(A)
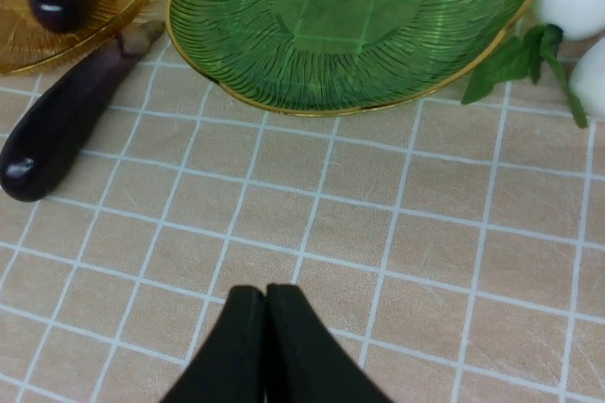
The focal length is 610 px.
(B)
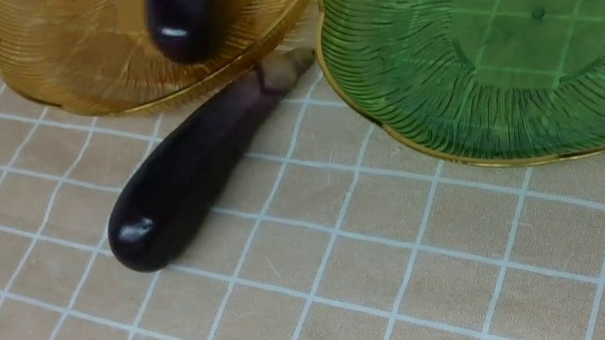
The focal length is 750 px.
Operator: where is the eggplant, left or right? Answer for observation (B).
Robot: left
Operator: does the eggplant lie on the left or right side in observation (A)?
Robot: left
